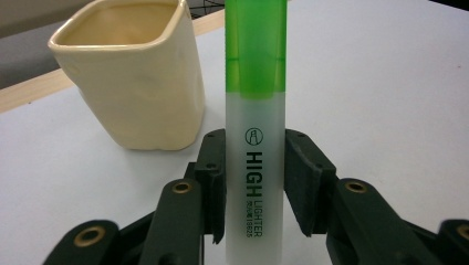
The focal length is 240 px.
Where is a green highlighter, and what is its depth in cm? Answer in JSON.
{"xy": [254, 17], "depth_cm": 8.1}
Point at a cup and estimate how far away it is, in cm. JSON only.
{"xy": [123, 46], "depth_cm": 14.3}
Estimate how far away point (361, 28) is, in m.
0.38
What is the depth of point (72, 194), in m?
0.21
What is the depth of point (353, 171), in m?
0.22
